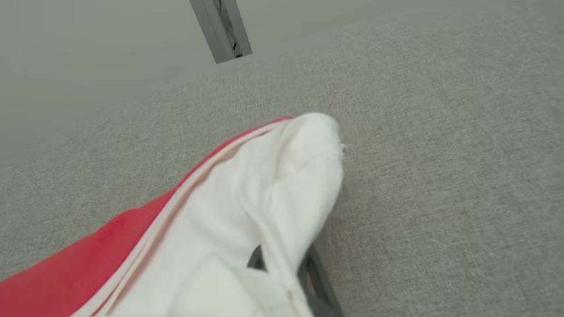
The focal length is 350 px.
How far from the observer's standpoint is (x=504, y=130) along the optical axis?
17.6 centimetres

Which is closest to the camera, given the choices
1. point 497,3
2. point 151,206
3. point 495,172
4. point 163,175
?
point 495,172

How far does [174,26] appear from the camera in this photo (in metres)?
0.604

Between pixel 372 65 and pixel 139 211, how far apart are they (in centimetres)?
18.0

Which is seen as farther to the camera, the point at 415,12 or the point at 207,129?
the point at 415,12

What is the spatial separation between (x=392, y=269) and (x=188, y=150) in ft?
0.481

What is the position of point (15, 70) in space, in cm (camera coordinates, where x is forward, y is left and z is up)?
(61.7, 44.9, 14.8)

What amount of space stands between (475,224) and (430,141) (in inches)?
2.13

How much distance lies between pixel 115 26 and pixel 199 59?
13.5cm

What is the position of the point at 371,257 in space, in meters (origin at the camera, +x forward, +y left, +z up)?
(0.138, -0.036, -0.039)

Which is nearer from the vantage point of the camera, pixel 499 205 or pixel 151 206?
pixel 499 205

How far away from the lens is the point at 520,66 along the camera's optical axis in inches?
8.47

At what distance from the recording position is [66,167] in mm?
253

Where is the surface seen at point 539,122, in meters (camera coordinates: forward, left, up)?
(0.174, -0.124, 0.017)

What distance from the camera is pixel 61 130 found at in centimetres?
31.2

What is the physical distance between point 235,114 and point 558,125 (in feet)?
0.593

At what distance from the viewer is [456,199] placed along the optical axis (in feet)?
0.493

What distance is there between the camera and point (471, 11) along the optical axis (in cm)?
28.8

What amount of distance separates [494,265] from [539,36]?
181 mm

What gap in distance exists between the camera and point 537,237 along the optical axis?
12.9cm

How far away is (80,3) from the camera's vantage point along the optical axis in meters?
0.570

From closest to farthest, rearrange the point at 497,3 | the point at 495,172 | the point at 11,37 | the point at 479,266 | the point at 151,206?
the point at 479,266 → the point at 495,172 → the point at 151,206 → the point at 497,3 → the point at 11,37

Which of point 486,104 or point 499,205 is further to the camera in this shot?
point 486,104
